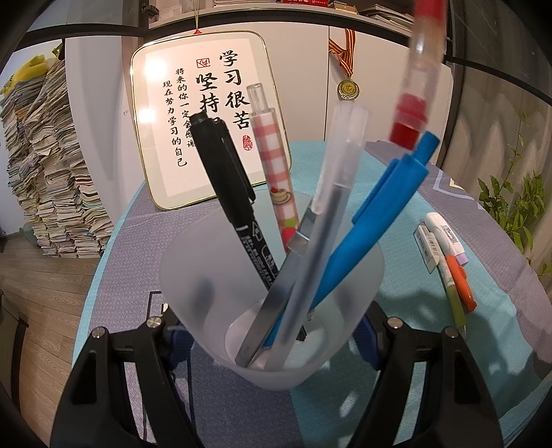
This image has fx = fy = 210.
> Tell me how far into the scene the spot at pixel column 165, row 103 sits, measured from the camera.
201 mm
> Any idea how far the spot at pixel column 165, row 103 is from the spot at pixel column 260, row 153?
217 mm
> Along the viewing direction, how far away is the spot at pixel column 173, row 132?
216 mm
> Estimate the distance that separates the spot at pixel column 173, row 132 and the spot at pixel column 364, row 189.
259 mm
> Please report the distance between the lens and the spot at pixel column 204, row 62.
205 mm
> 100 mm: is the spot at pixel column 225, row 64 farther than that from the camera? Answer yes or no.
Yes
> Along the viewing direction, how far away is the spot at pixel column 450, row 190?
282 mm
